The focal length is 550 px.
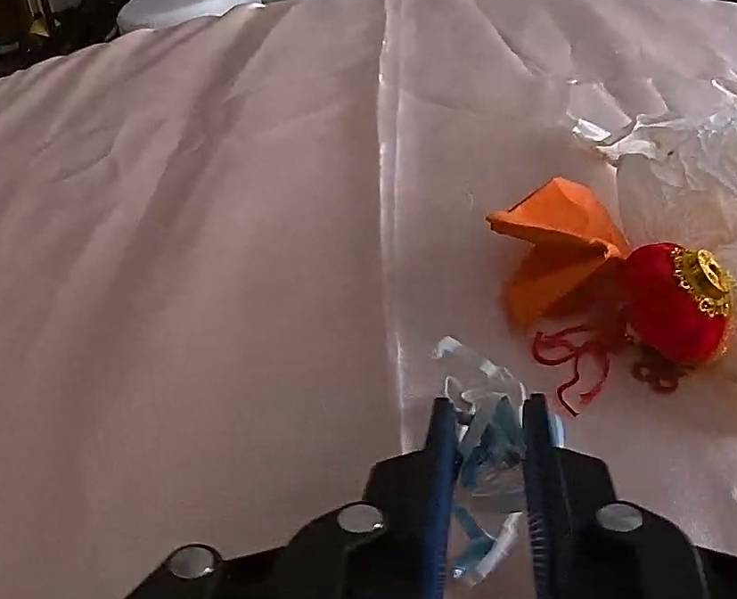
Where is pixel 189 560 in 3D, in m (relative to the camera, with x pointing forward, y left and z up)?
(0.071, 0.028, -0.037)

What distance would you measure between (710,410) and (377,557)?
110mm

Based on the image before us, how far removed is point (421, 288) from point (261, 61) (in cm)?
19.7

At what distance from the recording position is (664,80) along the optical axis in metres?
0.247

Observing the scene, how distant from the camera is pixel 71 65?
1.166ft

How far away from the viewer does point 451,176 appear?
20.5 centimetres

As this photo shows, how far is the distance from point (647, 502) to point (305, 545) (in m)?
0.091

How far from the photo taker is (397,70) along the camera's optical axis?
26.6cm

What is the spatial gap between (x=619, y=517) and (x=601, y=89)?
0.767ft

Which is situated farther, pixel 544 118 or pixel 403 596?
pixel 544 118

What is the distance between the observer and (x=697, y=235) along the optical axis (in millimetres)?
155

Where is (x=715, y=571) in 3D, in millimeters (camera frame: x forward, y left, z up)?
(60, -47, -40)

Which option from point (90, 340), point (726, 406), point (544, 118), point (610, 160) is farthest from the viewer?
point (544, 118)

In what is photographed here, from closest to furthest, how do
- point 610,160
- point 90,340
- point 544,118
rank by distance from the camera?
point 90,340 < point 610,160 < point 544,118

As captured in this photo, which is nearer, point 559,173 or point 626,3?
point 559,173

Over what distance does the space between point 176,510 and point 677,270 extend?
15.0cm

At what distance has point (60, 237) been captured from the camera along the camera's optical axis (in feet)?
0.708

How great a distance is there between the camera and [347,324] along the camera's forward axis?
0.544 ft

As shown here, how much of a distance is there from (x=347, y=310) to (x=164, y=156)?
136 millimetres

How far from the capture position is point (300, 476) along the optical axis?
0.136 m

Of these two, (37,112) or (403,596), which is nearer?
(403,596)

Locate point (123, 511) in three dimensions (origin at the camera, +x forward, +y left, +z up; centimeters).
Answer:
(13.5, 7.1, -5.8)

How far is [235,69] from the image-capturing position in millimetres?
292
